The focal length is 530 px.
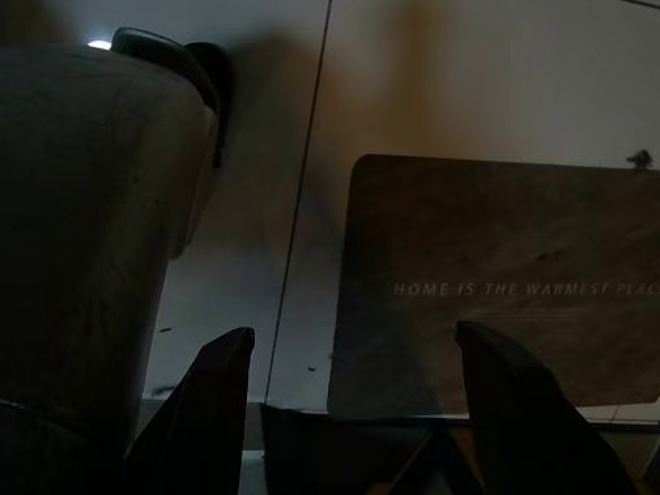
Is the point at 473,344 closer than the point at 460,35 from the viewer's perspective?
Yes

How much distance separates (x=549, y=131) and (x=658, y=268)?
251 millimetres

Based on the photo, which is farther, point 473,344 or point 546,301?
point 546,301

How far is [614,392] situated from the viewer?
0.750 meters

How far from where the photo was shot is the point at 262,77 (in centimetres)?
52.7

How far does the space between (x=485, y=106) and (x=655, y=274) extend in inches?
13.09

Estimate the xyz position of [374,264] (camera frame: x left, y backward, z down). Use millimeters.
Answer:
(-51, -623, 20)

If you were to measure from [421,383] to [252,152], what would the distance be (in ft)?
1.213

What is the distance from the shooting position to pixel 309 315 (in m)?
0.636

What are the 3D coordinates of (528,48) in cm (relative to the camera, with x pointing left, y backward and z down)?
(-20.4, -55.5, -20.4)

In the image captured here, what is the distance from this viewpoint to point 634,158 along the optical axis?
24.45 inches

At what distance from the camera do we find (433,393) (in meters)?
0.699

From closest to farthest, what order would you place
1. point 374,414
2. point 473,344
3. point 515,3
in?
1. point 473,344
2. point 515,3
3. point 374,414

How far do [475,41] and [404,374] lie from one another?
1.315 ft

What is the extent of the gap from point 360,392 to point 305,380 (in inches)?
2.96

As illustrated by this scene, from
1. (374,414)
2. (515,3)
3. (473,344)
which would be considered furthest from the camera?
(374,414)

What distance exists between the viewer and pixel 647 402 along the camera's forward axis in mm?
768

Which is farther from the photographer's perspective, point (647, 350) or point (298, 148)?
point (647, 350)

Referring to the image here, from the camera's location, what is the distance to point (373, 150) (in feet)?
1.878

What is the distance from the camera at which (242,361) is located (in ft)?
0.305

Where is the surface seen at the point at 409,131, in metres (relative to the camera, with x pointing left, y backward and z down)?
(-0.084, -0.570, -0.124)

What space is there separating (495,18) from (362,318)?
35.5 cm

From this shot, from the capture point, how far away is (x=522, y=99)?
1.887 feet
